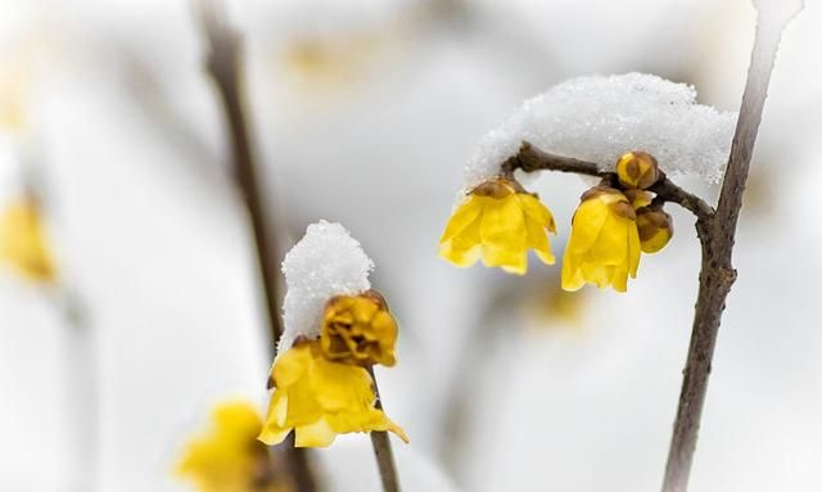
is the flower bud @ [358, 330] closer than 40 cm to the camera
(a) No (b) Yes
(b)
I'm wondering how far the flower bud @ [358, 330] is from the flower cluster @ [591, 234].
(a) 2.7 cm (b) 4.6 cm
(b)
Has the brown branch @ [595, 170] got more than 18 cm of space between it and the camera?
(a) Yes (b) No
(a)
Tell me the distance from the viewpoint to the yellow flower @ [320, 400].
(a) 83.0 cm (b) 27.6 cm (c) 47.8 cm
(b)
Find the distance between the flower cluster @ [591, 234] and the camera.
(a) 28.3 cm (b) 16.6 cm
(a)
